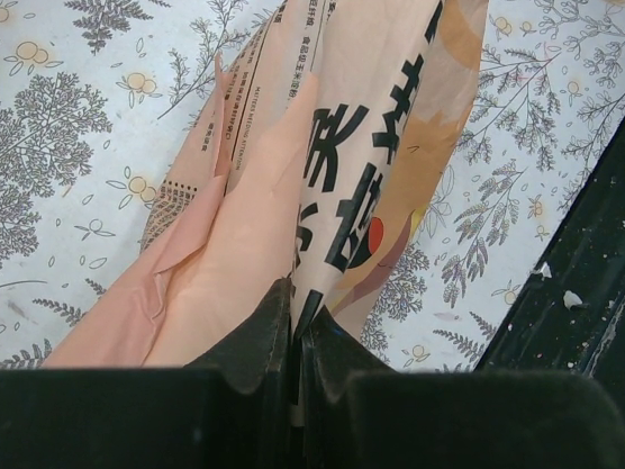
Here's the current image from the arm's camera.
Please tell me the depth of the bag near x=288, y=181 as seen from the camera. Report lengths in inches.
That's 6.1 in.
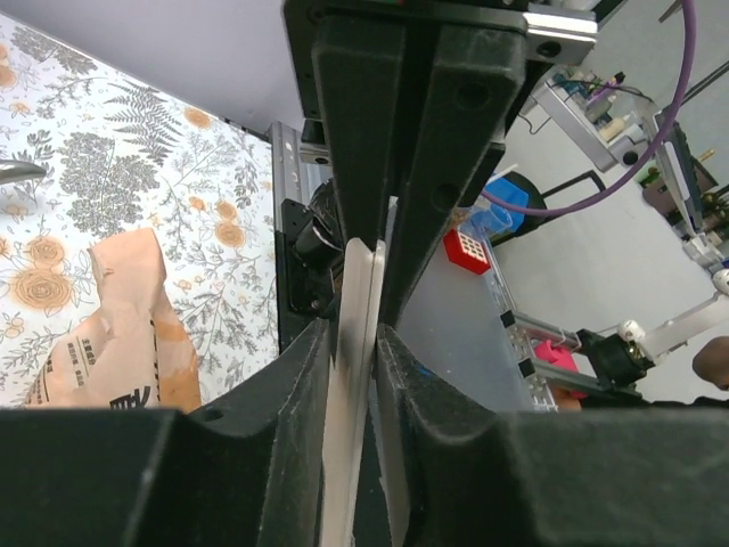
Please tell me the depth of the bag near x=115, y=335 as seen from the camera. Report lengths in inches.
That's 9.9 in.
